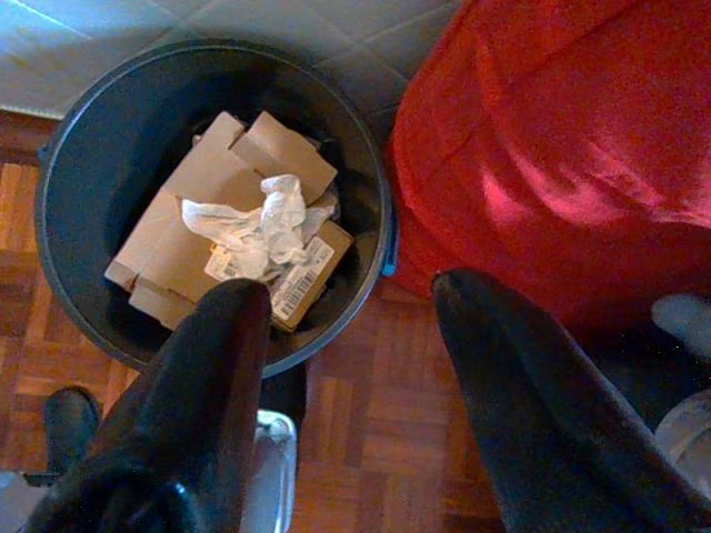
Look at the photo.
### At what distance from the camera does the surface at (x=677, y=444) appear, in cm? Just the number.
41.7

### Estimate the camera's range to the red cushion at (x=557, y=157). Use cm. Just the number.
20.7

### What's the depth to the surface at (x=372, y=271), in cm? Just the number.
38.6

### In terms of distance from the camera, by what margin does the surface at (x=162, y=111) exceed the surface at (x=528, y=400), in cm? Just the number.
37.1

